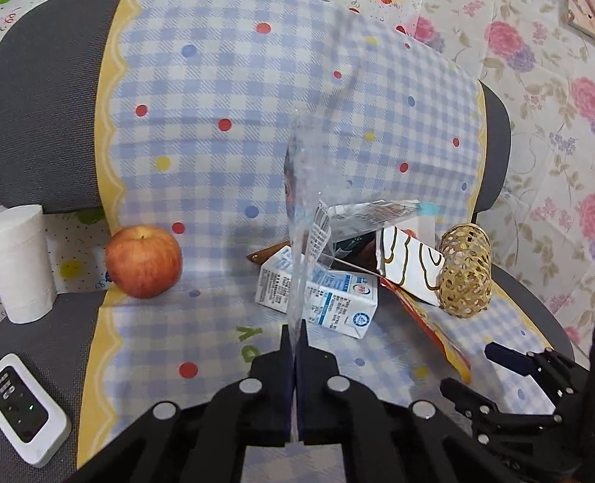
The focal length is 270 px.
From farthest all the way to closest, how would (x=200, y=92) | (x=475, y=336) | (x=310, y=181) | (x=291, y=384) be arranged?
1. (x=475, y=336)
2. (x=200, y=92)
3. (x=310, y=181)
4. (x=291, y=384)

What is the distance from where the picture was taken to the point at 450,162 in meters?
0.380

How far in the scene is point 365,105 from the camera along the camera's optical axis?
296 millimetres

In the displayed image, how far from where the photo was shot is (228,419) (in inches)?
2.28

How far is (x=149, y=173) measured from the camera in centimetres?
23.4

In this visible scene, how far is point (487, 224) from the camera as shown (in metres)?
0.566

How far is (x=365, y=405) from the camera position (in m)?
0.064

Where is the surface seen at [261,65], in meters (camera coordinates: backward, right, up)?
(-0.227, -0.033, 0.176)

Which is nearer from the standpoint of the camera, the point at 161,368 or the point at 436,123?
the point at 161,368

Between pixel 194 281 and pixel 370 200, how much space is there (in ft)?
0.812

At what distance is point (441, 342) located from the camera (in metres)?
0.189

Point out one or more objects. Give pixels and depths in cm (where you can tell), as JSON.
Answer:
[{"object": "clear plastic bag", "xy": [307, 215]}, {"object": "white power strip", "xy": [23, 415]}, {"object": "apple", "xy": [142, 261], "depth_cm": 21.9}, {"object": "carton", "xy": [328, 295], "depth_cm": 22.3}, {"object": "paper roll", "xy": [20, 262]}]

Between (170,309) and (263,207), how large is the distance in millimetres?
146

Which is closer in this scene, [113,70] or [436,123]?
[113,70]

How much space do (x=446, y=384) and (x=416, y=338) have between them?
80 millimetres

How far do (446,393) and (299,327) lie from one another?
150mm

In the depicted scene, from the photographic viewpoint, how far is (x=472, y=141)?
383 mm

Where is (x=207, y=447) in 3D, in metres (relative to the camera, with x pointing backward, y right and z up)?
(-0.047, -0.021, -0.047)
